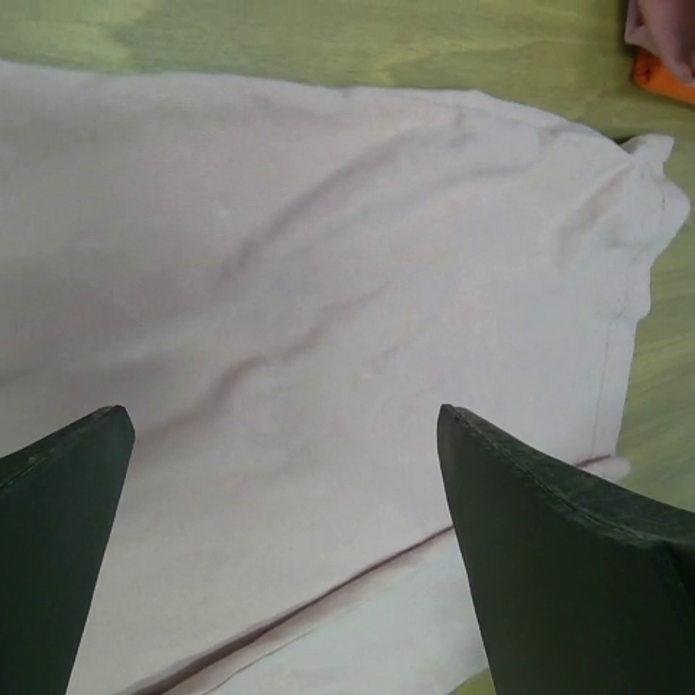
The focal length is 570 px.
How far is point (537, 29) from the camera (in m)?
0.266
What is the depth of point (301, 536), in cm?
25.2
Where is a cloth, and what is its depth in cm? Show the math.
Location: (280, 268)
Endpoints: (227, 649), (266, 81)
Apparent size = sqrt((266 - 227)**2 + (649 - 81)**2) = 569 px
Actual size ~ 22.7 cm
Depth = focal length * actual size / apparent size = 570 * 22.7 / 569 = 22.7 cm
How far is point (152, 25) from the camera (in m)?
0.170
